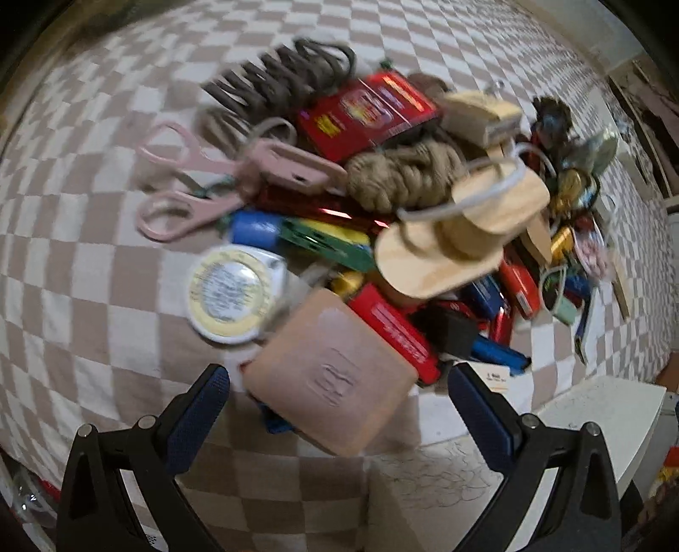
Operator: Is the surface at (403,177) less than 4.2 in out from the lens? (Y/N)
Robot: N
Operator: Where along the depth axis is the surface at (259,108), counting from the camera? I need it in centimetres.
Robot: It's about 14.1 cm away.
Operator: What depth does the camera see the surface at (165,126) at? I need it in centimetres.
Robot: I'd say 15.3 cm.
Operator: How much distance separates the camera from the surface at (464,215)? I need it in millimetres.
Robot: Close to 126 mm.
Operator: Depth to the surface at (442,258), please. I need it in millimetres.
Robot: 145 mm, roughly.
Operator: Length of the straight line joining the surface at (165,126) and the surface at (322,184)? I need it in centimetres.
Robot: That's roughly 15.8 cm.
